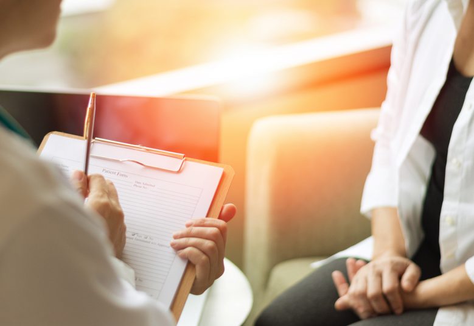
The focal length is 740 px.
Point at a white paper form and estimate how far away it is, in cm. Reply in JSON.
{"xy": [146, 206], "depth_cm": 87.7}
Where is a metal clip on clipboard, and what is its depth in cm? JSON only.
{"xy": [142, 150], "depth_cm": 89.8}
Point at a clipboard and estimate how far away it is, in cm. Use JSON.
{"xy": [210, 214], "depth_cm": 86.5}
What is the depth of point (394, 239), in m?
1.174
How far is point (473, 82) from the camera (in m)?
1.030
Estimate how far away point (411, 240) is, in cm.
116.9
